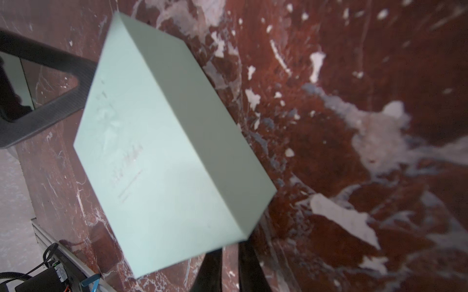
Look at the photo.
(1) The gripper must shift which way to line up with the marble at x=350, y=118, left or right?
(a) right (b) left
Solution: (a)
